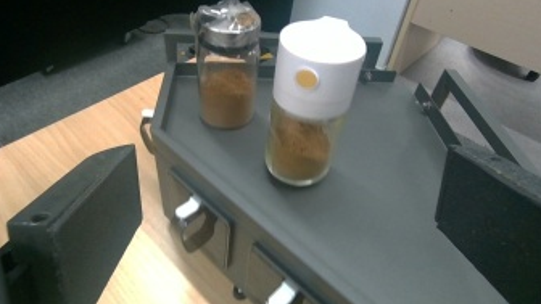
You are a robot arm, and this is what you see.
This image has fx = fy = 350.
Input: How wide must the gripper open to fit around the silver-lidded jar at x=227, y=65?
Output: About 2.4 inches across.
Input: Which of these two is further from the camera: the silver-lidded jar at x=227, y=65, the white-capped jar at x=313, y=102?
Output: The silver-lidded jar is further.
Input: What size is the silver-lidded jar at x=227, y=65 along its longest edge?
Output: Best guess, 5.0 inches.
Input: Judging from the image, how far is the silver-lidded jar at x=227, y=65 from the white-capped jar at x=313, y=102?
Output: They're about 4.1 inches apart.
